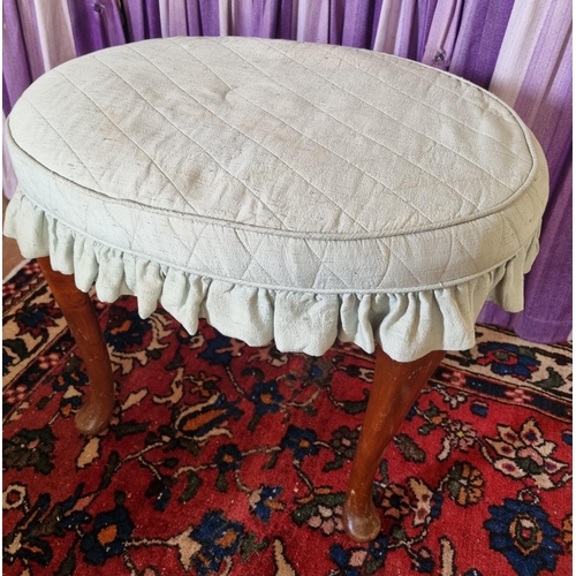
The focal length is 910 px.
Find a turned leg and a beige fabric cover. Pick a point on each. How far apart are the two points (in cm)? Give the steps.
Turned leg: at (379, 433), depth ≈ 110.1 cm
Beige fabric cover: at (281, 189), depth ≈ 96.6 cm
Difference in the image plane ≈ 30.4 cm
Depth difference = 110.1 - 96.6 = 13.5 cm
Total distance = √(difference in the image plane² + depth difference²) = √(30.4² + 13.5²) = 33.3 cm
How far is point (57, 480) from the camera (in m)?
1.303
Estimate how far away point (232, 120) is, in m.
1.070
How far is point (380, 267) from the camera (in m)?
0.927
